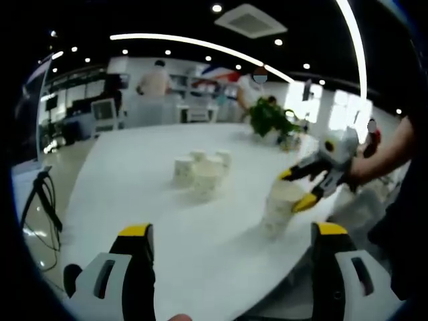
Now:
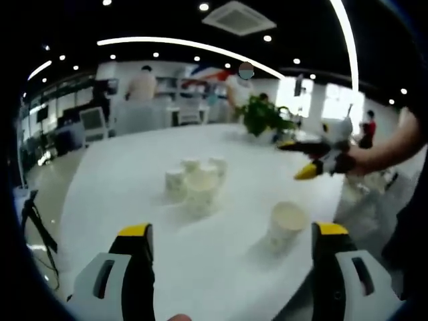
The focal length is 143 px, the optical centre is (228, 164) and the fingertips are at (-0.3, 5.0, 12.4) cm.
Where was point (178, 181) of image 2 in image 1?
[187, 168]
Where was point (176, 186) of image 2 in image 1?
[185, 171]
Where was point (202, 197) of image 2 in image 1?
[207, 183]
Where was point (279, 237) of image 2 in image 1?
[273, 223]
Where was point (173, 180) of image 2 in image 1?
[182, 166]
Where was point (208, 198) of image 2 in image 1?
[213, 184]
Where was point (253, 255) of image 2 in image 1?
[248, 240]
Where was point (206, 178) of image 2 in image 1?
[212, 167]
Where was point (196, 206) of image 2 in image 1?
[201, 192]
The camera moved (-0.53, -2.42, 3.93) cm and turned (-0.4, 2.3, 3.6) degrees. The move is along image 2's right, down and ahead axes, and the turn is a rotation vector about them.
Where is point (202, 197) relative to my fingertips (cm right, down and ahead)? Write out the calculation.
In image 1: (207, 183)
Lens distortion: too large to triangulate
Depth by eye: about 28.7 cm
Right of the camera: about -5.5 cm
Down from the camera: about 6.9 cm
From the fingertips = (right, down, depth) - fingertips = (-5.5, 6.9, 28.7) - (-0.3, 5.0, 12.4) = (-5.2, 1.9, 16.3) cm
Between the fingers? no
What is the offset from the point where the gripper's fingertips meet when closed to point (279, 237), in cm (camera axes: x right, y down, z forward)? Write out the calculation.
In image 1: (273, 223)
Lens distortion: too large to triangulate
Depth by eye: about 21.9 cm
Right of the camera: about 9.0 cm
Down from the camera: about 13.1 cm
From the fingertips = (right, down, depth) - fingertips = (9.0, 13.1, 21.9) - (-0.3, 5.0, 12.4) = (9.3, 8.1, 9.5) cm
Between the fingers? no
